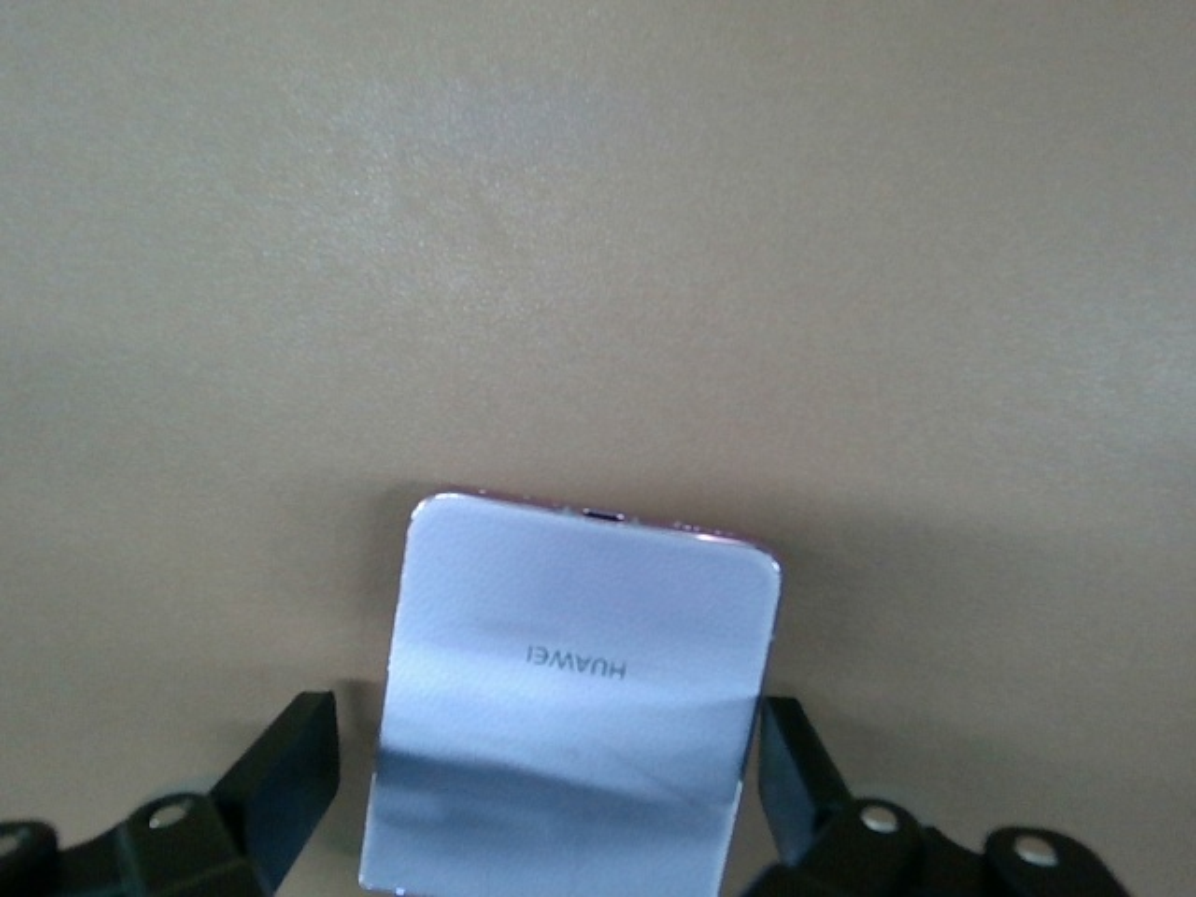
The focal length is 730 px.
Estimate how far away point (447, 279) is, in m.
0.151
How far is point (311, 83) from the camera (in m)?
0.146
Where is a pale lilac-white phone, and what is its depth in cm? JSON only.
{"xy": [580, 653], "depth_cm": 13.9}
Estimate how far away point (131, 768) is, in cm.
15.7
